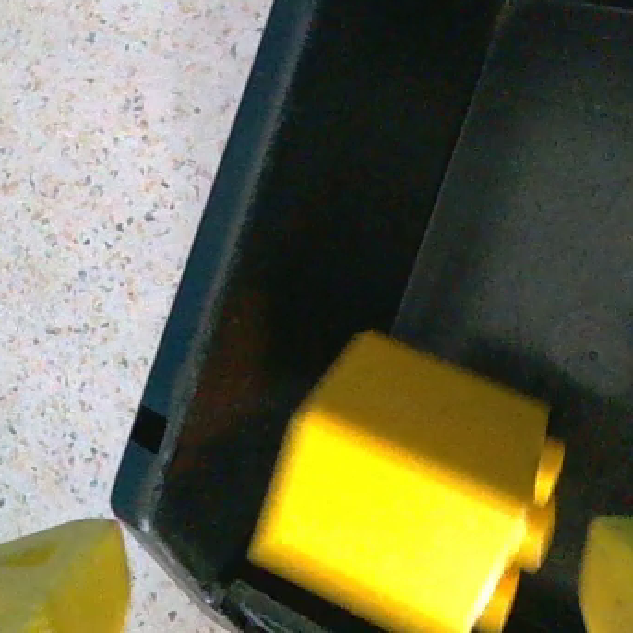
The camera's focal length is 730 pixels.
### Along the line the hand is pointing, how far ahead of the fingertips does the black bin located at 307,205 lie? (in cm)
5.8 cm

